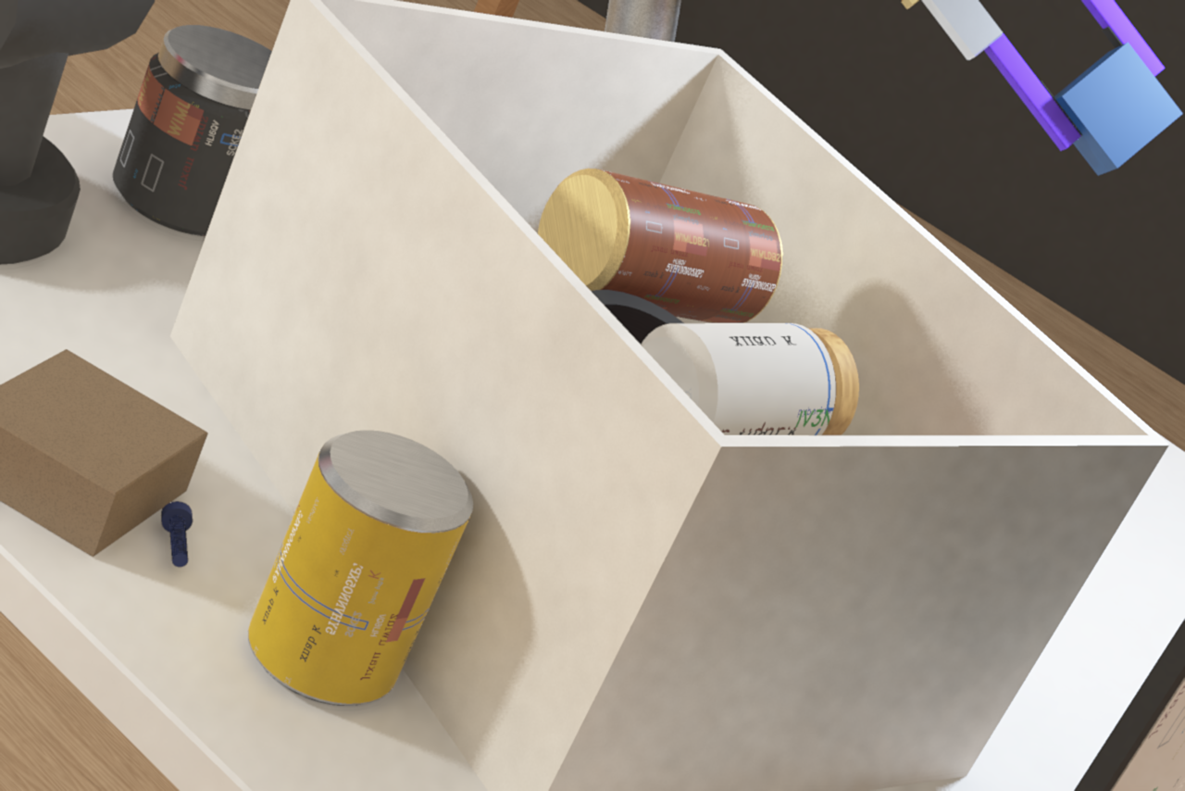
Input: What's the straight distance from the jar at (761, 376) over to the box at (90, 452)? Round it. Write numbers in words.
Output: Thirty-two centimetres
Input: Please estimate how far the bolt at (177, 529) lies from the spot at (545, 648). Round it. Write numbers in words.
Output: Twenty-one centimetres
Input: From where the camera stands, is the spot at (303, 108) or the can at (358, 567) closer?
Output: The can at (358, 567)
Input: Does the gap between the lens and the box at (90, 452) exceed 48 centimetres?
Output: Yes
